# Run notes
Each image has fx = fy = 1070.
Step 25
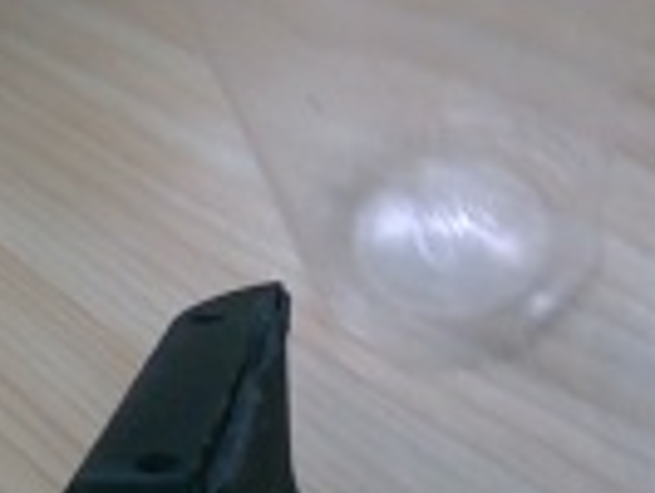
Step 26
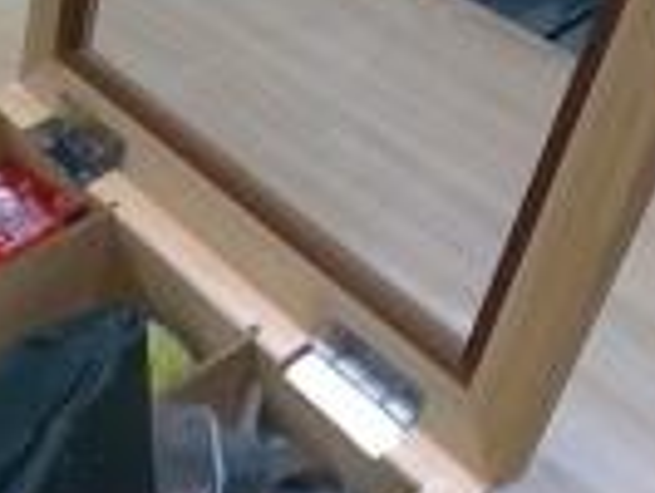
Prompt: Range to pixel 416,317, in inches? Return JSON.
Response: {"estimate_in": 10.7}

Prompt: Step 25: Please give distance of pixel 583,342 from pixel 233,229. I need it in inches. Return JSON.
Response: {"estimate_in": 2.5}

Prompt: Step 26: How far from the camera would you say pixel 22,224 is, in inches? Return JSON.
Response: {"estimate_in": 13.8}

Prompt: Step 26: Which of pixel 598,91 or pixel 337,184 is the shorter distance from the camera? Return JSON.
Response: {"estimate": "pixel 598,91"}

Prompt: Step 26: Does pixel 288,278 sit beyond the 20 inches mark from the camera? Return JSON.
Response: {"estimate": false}

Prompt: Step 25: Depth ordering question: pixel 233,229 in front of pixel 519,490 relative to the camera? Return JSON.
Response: {"estimate": false}

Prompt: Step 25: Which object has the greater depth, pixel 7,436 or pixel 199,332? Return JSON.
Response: {"estimate": "pixel 7,436"}

